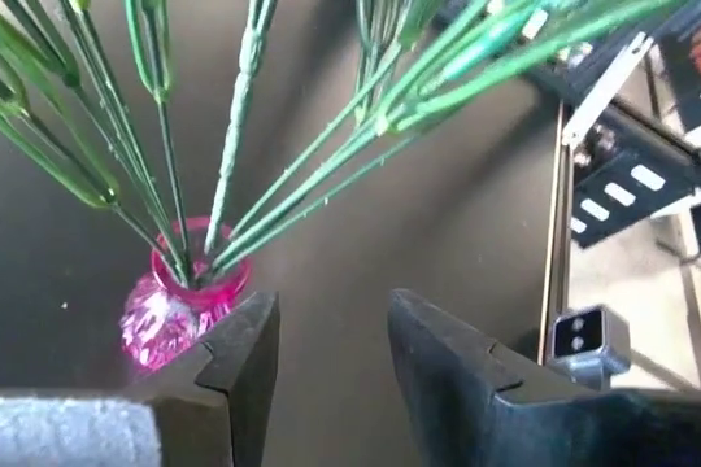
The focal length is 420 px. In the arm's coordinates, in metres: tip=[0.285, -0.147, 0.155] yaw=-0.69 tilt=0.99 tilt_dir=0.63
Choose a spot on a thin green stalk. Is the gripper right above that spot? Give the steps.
Thin green stalk: pixel (310, 148)
Going straight down, the gripper lands at: (217, 420)
Error right in the image: about 0.047 m
Error up in the image: about 0.202 m
Image right, in the arm's axes = (cos(yaw), sin(yaw)) = (cos(-0.69), sin(-0.69)) = (0.771, -0.637)
Image up, in the arm's axes = (-sin(yaw), cos(yaw)) = (0.637, 0.771)
Move = error right * image right + error up * image up = 0.047 * (0.771, -0.637) + 0.202 * (0.637, 0.771) = (0.165, 0.126) m
Goal = tip + move = (0.285, -0.147) + (0.165, 0.126) = (0.450, -0.021) m
Length of the move = sqrt(0.165^2 + 0.126^2) = 0.208 m
Lined up (within 0.02 m)? 0.208 >= 0.02, so no
